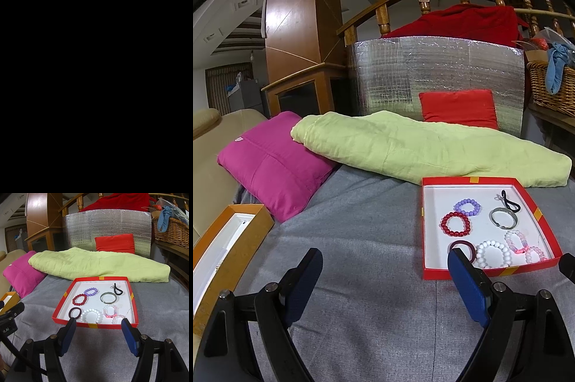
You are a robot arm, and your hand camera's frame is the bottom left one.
Let me check the distance from the point at column 23, row 293 to the shallow red tray at pixel column 93, row 325.
A) 48.9 centimetres
B) 34.8 centimetres
A
Depth reading at the point at column 23, row 293?
A) 42.6 centimetres
B) 66.4 centimetres
A
camera to the point at column 80, row 335 distance pls
A) 12.9 centimetres
B) 4.2 centimetres
C) 7.4 centimetres
D) 22.6 centimetres
D
Check which of the point at column 146, row 282 and the shallow red tray at pixel column 93, row 325 is farther from the camera.
A) the point at column 146, row 282
B) the shallow red tray at pixel column 93, row 325
A
Estimate the distance from the camera to the point at column 77, row 241.
A) 201.3 centimetres
B) 97.0 centimetres
C) 22.5 centimetres
D) 46.8 centimetres
B
